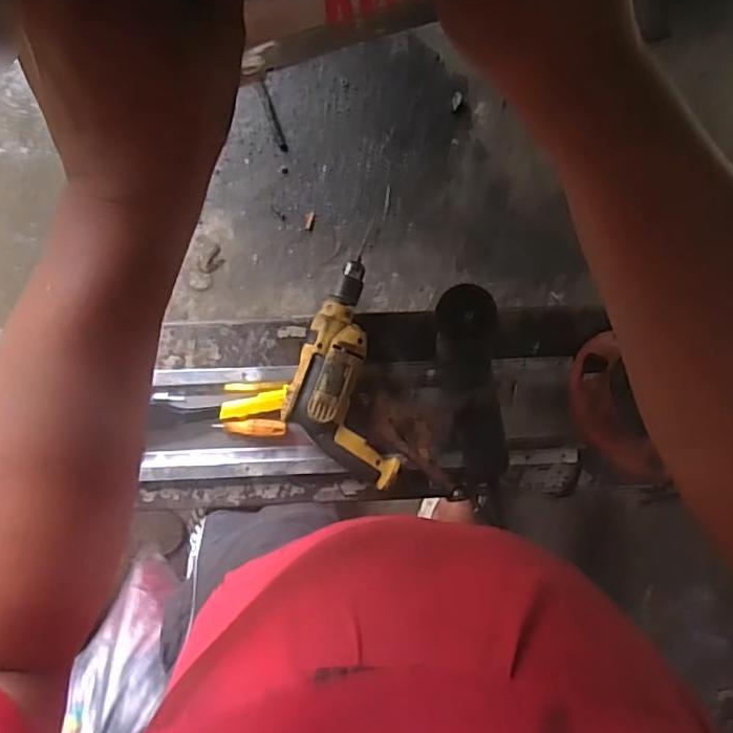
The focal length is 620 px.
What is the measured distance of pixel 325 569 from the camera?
36.4 centimetres

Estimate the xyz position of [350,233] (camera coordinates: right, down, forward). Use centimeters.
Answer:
(-3.5, -28.5, 134.9)

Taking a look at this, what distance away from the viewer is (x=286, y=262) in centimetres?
134.0

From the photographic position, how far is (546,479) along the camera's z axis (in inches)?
35.65

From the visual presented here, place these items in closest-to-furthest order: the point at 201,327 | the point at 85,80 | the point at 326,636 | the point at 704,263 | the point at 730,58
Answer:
the point at 85,80
the point at 704,263
the point at 326,636
the point at 201,327
the point at 730,58

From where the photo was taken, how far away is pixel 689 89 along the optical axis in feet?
4.313

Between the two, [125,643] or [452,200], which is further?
[452,200]

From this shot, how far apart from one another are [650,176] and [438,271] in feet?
3.592

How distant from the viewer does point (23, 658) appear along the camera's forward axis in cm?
28.0

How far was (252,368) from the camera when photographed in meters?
0.872

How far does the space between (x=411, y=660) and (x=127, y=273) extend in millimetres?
226

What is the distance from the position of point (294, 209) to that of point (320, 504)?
0.698 metres

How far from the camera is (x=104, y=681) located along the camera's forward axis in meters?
0.847

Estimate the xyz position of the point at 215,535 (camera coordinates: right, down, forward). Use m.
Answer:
(-0.199, 0.222, 0.810)

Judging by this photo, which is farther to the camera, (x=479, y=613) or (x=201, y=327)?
(x=201, y=327)

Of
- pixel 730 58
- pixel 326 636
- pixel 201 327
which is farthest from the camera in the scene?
pixel 730 58

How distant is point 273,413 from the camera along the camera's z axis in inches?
33.81

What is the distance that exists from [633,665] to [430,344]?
58.1 cm

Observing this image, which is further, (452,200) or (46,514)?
(452,200)

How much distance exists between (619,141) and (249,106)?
1.186 metres

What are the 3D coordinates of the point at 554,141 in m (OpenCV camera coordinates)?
(0.081, -0.098, 0.277)

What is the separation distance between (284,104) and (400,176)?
0.283m

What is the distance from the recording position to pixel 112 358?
0.283 metres
